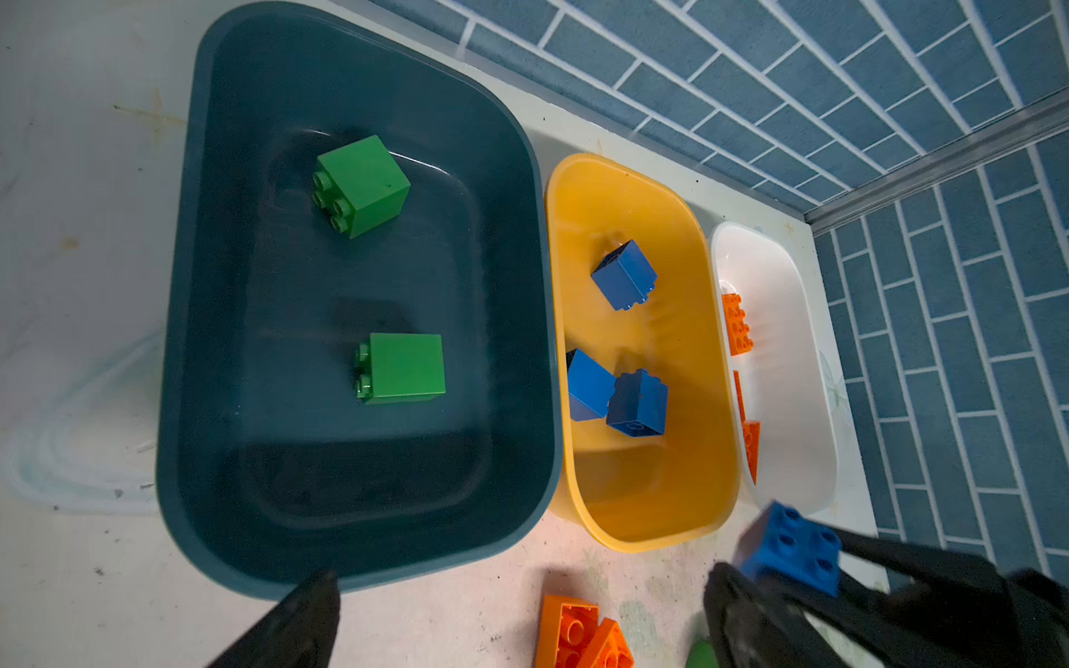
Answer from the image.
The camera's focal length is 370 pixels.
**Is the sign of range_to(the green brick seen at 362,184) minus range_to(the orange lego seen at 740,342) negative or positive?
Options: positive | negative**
negative

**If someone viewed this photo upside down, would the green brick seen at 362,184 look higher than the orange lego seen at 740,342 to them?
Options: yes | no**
no

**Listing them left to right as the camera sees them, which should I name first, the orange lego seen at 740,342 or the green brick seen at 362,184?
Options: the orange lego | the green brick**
the green brick

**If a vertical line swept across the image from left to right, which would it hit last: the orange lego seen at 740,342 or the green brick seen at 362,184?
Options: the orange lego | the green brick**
the orange lego

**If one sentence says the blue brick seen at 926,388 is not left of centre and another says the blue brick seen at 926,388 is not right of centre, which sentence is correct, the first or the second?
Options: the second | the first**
the first

